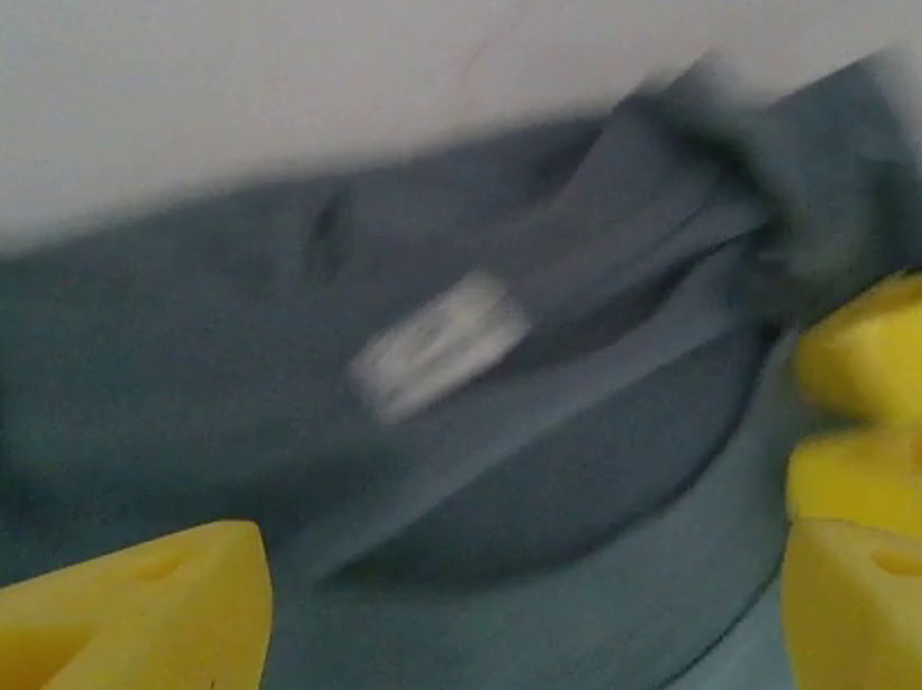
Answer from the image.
The lateral move that lines the hand up with the inside-out t-shirt at (241, 374) is 6.2 centimeters left.
The forward offset of the inside-out t-shirt at (241, 374) from the gripper's fingertips along the gripper's axis is 9.2 centimeters.
